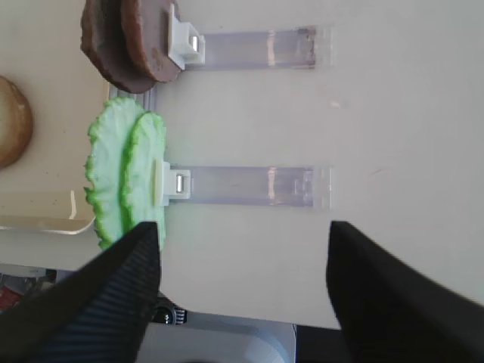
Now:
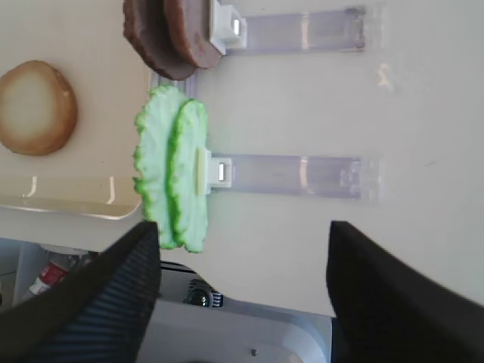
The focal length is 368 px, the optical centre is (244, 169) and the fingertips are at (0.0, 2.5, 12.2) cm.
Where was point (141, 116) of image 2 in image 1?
[94, 126]
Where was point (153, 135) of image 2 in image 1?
[107, 146]
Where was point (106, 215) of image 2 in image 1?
[64, 230]
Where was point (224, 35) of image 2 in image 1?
[182, 50]
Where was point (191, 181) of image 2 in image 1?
[147, 192]
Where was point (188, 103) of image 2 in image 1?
[145, 115]
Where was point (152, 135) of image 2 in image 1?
[105, 146]
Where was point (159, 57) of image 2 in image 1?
[117, 70]
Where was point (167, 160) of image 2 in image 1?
[121, 170]
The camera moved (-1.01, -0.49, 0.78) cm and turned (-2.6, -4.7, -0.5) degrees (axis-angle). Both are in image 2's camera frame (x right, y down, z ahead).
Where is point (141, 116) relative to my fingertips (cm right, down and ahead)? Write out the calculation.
Same point in image 1: (94, 126)
Lens distortion: small
With the camera's turn undone = (94, 126) rotated by (2.6, 4.7, 0.5) degrees = (128, 109)
Disparity in x = 128 - 141 = -13 px
Pixels from centre = 128 - 244 = -116 px
Depth = (focal length · move right - pixels from centre · move ahead) / disparity = (368 · (-1.01) - (-116) · 0.78) / (-13) = (-371.68 - (-90.48)) / (-13) = -281.2 / (-13) = 21.6 cm
Right of the camera = (x - centre x) · depth / focal length = (141 - 244) · 21.6 / 368 = -6.0 cm
Down from the camera = (y - centre y) · depth / focal length = (116 - 169) · 21.6 / 368 = -3.1 cm
From the fingertips = (right, down, depth) - fingertips = (-6.0, -3.1, 21.6) - (0.0, 2.5, 12.2) = (-6.0, -5.6, 9.4) cm
Between the fingers? no
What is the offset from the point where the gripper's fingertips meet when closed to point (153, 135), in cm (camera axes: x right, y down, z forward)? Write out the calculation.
Same point in image 1: (107, 146)
Lens distortion: small
With the camera's turn undone = (107, 146) rotated by (2.6, 4.7, 0.5) degrees = (140, 129)
Disparity in x = 140 - 153 = -13 px
Pixels from centre = 140 - 244 = -104 px
Depth = (focal length · move right - pixels from centre · move ahead) / disparity = (368 · (-1.01) - (-104) · 0.78) / (-13) = (-371.68 - (-81.12)) / (-13) = -290.56 / (-13) = 22.4 cm
Right of the camera = (x - centre x) · depth / focal length = (153 - 244) · 22.4 / 368 = -5.5 cm
Down from the camera = (y - centre y) · depth / focal length = (135 - 169) · 22.4 / 368 = -2.1 cm
From the fingertips = (right, down, depth) - fingertips = (-5.5, -2.1, 22.4) - (0.0, 2.5, 12.2) = (-5.5, -4.6, 10.2) cm
Between the fingers? no
